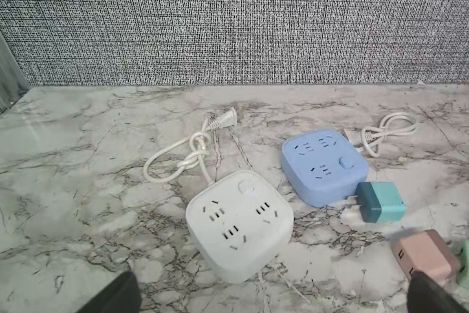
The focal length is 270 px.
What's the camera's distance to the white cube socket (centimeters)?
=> It's about 27.6cm away.
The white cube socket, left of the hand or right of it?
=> It's left for the white cube socket.
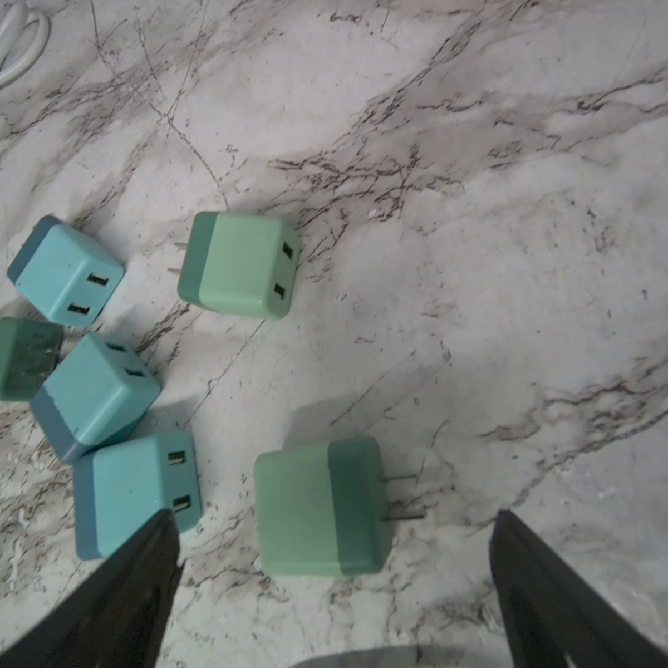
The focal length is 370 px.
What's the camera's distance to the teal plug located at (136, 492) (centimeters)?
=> It's about 15.5cm away.
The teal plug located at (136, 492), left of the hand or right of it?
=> It's left for the teal plug located at (136, 492).
